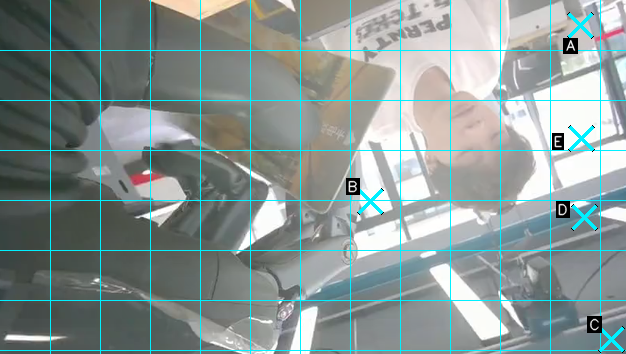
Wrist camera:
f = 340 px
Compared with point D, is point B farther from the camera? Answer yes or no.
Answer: Yes
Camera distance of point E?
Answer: Looks like 4.29 m.
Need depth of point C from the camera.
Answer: The depth is 1.77 m.
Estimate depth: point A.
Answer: 2.25 m.
